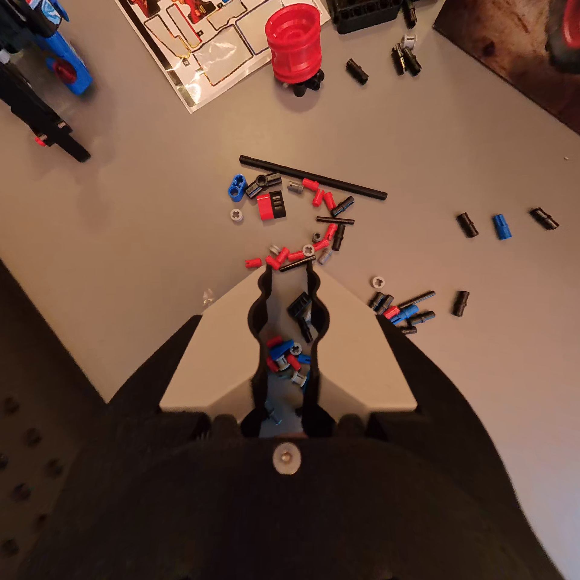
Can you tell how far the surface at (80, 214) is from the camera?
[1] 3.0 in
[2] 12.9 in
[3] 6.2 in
3
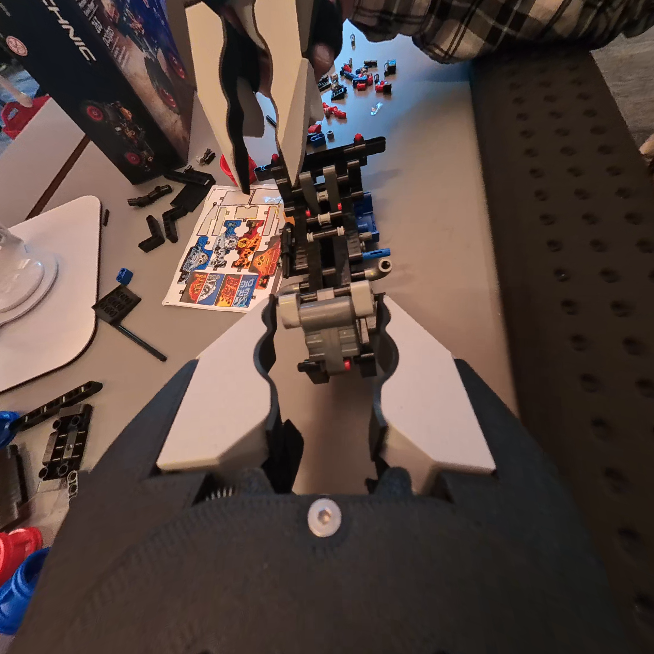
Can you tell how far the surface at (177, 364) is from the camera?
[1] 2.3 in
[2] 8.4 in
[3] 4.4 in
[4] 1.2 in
2
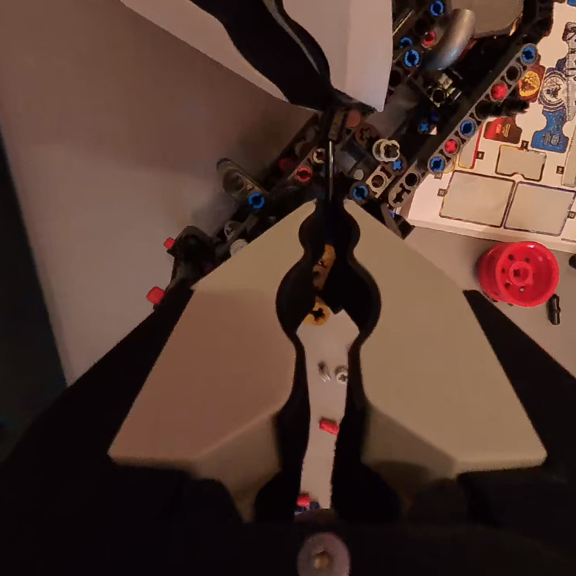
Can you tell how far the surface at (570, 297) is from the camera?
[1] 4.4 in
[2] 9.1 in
2
